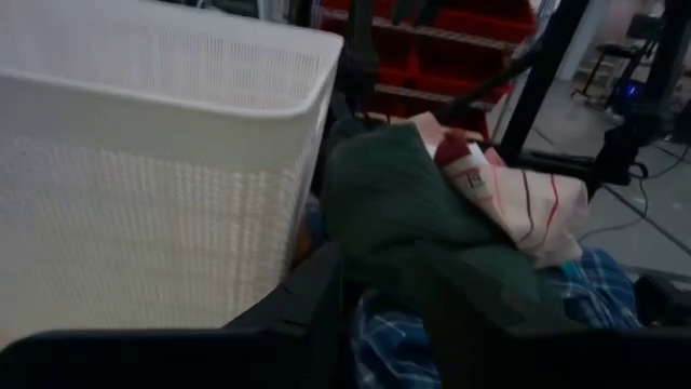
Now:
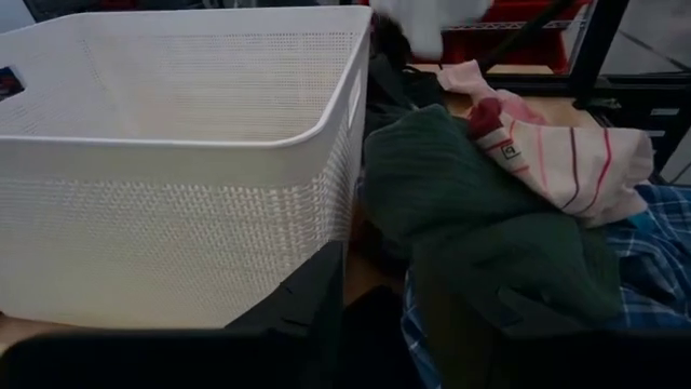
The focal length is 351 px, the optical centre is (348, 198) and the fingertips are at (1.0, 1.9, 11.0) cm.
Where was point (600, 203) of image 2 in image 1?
[548, 243]
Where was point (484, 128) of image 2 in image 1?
[452, 155]
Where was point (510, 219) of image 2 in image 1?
[473, 248]
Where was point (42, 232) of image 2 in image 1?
out of view
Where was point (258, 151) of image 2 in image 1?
[237, 121]
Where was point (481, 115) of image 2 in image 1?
[449, 143]
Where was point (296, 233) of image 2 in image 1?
[251, 232]
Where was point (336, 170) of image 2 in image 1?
[302, 174]
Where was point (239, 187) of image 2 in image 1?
[196, 164]
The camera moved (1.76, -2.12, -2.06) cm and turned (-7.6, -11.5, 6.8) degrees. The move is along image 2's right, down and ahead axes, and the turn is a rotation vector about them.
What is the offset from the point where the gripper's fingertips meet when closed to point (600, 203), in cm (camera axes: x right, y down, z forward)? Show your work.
Same point in image 1: (548, 243)
Lens distortion: small
With the camera's turn undone = (548, 243) rotated by (7.6, 11.5, -6.8) degrees = (656, 167)
Disparity in x = 656 - 600 = 56 px
Pixels from centre = 656 - 348 = 308 px
Depth = (focal length * move right - pixels from centre * move ahead) / disparity = (351 * 1.76 - 308 * (-2.06)) / 56 = (617.76 - (-634.48)) / 56 = 1252.24 / 56 = 22.4 cm
Right of the camera ~ 16.4 cm
Down from the camera ~ 0.4 cm
From the fingertips = (right, down, depth) - fingertips = (16.4, 0.4, 22.4) - (1.0, 1.9, 11.0) = (15.4, -1.5, 11.4) cm
Between the fingers? no
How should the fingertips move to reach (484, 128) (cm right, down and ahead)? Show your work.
Same point in image 1: (452, 155)
Lens distortion: small
With the camera's turn undone = (452, 155) rotated by (7.6, 11.5, -6.8) degrees = (529, 83)
Disparity in x = 529 - 484 = 45 px
Pixels from centre = 529 - 348 = 181 px
Depth = (focal length * move right - pixels from centre * move ahead) / disparity = (351 * 1.76 - 181 * (-2.06)) / 45 = (617.76 - (-372.86)) / 45 = 990.62 / 45 = 22.0 cm
Right of the camera = (x - centre x) * depth / focal length = (484 - 348) * 22.0 / 351 = 8.5 cm
Down from the camera = (y - centre y) * depth / focal length = (128 - 198) * 22.0 / 351 = -4.4 cm
From the fingertips = (right, down, depth) - fingertips = (8.5, -4.4, 22.0) - (1.0, 1.9, 11.0) = (7.5, -6.3, 11.0) cm
Between the fingers? no
